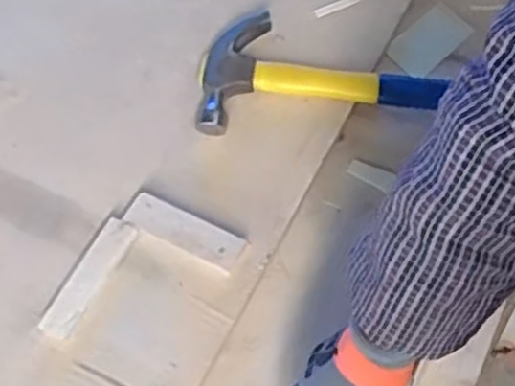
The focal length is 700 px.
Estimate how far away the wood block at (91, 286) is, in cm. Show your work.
Endpoints: (126, 223), (47, 338)
Real size ≈ 12.1 cm
Size in the image = √((126 - 47)² + (338 - 223)²) = 140 px
Depth = focal length × real size / size in the image = 700 × 12.1 / 140 = 60.5 cm
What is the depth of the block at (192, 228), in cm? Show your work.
Endpoints: (129, 205), (240, 258)
Real size ≈ 11.0 cm
Size in the image = √((240 - 129)² + (258 - 205)²) = 123 px
Depth = focal length × real size / size in the image = 700 × 11.0 / 123 = 62.6 cm
